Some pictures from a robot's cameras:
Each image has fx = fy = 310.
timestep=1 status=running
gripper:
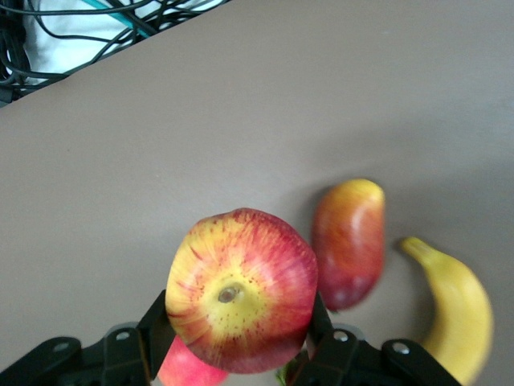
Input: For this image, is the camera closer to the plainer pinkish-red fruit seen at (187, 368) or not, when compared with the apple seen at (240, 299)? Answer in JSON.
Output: {"answer": false}
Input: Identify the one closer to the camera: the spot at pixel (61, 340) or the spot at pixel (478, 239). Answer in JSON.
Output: {"answer": "spot at pixel (61, 340)"}
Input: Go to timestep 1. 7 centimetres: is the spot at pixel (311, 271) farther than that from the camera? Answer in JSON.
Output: {"answer": true}
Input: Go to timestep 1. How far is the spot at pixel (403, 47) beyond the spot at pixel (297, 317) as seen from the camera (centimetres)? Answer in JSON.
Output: {"answer_cm": 16.5}
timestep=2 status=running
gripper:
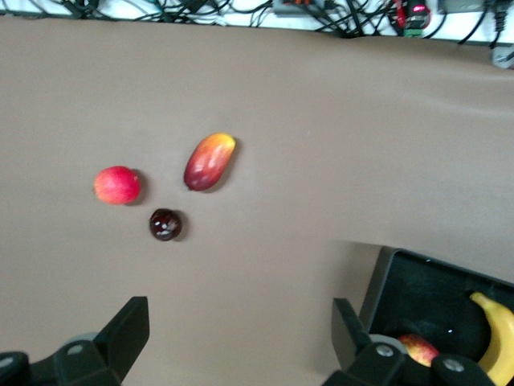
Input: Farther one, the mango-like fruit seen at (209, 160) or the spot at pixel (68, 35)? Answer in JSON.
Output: {"answer": "spot at pixel (68, 35)"}
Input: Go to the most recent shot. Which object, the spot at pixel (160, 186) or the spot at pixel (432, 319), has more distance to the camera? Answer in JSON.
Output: {"answer": "spot at pixel (160, 186)"}
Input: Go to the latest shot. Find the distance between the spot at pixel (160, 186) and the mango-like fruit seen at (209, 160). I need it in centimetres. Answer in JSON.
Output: {"answer_cm": 13.8}
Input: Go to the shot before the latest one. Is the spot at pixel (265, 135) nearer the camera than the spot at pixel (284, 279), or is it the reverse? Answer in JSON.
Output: {"answer": "spot at pixel (284, 279)"}
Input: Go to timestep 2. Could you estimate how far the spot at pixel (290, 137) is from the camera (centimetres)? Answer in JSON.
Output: {"answer_cm": 58.1}
